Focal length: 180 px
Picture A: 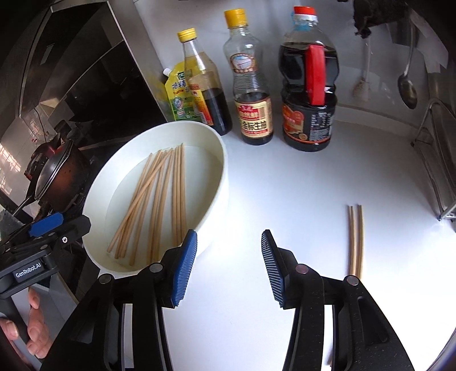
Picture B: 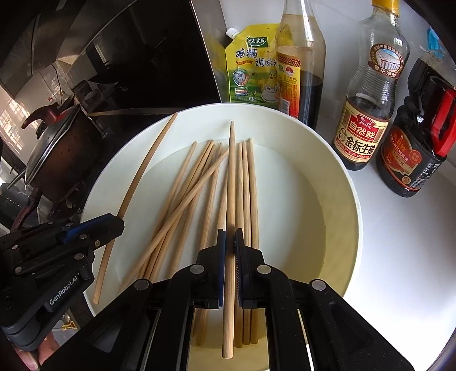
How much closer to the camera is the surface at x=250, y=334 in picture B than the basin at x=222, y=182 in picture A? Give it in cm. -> 8.3 centimeters
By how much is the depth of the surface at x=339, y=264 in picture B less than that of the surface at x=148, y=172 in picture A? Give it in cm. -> 22.4 centimeters
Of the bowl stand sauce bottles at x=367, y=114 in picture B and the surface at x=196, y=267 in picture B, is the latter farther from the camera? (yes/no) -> no
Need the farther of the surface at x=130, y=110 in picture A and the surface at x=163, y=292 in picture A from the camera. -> the surface at x=130, y=110 in picture A
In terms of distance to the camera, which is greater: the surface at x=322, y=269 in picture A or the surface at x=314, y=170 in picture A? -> the surface at x=314, y=170 in picture A
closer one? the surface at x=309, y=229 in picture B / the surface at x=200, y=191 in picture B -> the surface at x=309, y=229 in picture B
